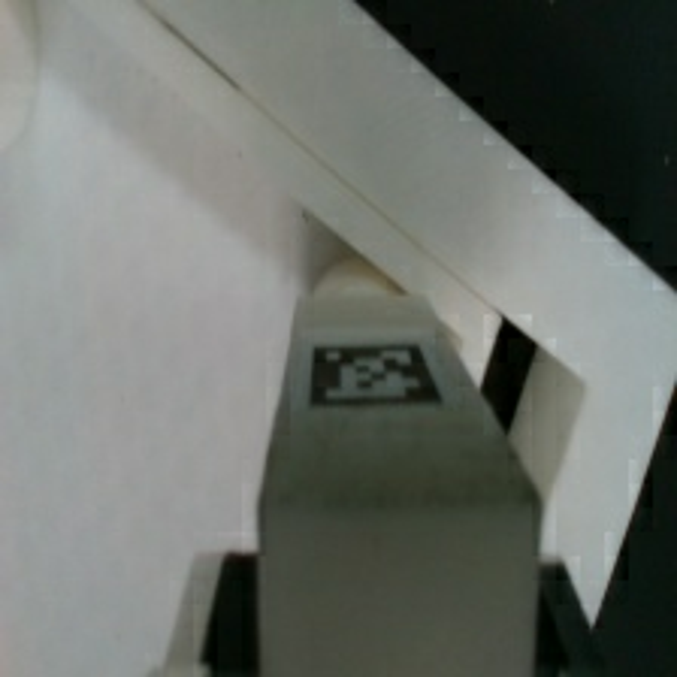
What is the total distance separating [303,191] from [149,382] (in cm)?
6.3

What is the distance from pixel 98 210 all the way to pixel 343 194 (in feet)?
0.238

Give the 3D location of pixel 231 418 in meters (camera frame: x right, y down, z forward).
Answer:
(-0.033, 0.014, 0.142)

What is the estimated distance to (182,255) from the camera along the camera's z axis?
0.135 meters

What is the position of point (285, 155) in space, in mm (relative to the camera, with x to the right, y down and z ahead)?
(-13, -22, 107)

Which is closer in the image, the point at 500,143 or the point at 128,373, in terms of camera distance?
the point at 500,143

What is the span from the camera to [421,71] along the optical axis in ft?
0.344

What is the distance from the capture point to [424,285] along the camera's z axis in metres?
0.111

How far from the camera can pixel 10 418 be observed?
141 millimetres

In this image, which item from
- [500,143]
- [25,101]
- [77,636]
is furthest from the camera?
[77,636]

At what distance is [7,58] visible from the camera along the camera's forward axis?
0.406ft

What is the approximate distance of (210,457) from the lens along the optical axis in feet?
0.470

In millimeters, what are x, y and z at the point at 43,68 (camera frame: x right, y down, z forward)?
(-80, -40, 128)

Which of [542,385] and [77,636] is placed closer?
[542,385]

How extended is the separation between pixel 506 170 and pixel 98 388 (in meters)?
0.117

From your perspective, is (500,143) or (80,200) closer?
(500,143)

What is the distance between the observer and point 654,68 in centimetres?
13.1

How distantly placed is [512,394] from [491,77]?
0.167 ft

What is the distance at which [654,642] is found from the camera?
15.3 cm

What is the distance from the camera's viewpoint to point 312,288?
13.7 cm

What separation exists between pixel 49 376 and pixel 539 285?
0.135 m

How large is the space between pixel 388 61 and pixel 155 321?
7.9cm

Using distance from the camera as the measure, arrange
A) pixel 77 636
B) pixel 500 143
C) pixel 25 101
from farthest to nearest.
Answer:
1. pixel 77 636
2. pixel 25 101
3. pixel 500 143
